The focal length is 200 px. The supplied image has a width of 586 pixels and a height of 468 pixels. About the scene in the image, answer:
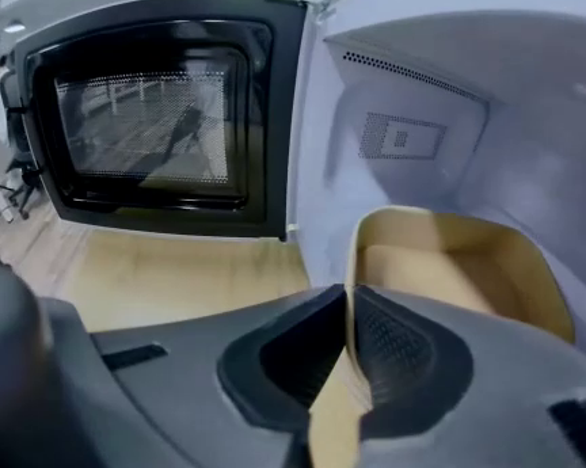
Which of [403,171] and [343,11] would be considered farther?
[403,171]

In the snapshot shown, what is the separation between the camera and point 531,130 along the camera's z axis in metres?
0.128

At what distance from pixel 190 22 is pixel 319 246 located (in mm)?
232

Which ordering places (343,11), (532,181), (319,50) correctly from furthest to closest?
(532,181), (319,50), (343,11)

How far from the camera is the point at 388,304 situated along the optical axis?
9.0cm

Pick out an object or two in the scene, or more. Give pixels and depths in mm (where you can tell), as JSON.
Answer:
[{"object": "open door", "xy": [143, 122]}, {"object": "tan food container", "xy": [456, 265], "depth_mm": 143}]

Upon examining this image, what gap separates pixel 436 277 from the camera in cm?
14.5

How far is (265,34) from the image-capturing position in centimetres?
11.1

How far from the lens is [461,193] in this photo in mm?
253

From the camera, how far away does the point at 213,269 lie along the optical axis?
0.244m

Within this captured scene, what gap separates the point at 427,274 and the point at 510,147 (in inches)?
9.45

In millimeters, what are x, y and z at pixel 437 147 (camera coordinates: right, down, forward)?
(200, -117, 221)

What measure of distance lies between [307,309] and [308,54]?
0.167 meters

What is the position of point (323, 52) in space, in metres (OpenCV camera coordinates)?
(0.015, -0.130, 0.112)

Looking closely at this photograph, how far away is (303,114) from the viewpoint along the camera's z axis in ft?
0.499

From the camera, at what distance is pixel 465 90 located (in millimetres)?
149

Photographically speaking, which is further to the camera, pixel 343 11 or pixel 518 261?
pixel 518 261

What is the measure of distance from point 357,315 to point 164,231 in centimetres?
24.5
